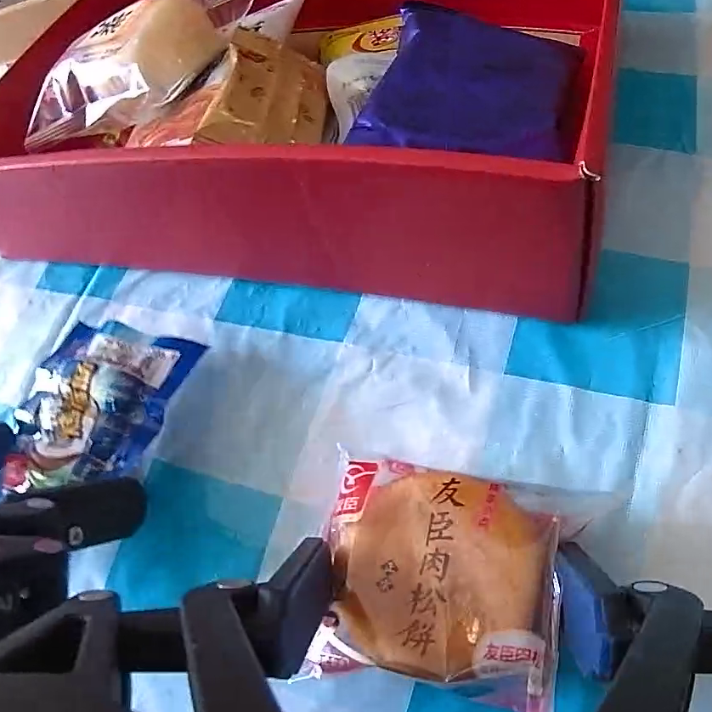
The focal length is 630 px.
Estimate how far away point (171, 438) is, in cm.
20.8
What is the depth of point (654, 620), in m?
0.083
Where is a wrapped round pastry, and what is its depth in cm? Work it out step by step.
Location: (444, 579)
Endpoints: (425, 680), (456, 474)
Span in the image = sqrt((456 - 425)^2 + (680 - 474)^2) = 208 px
Real span ≈ 4.7 cm
Distance from the camera = focal length * real span / span in the image = 630 * 4.7 / 208 = 14.2 cm
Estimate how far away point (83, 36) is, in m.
0.215
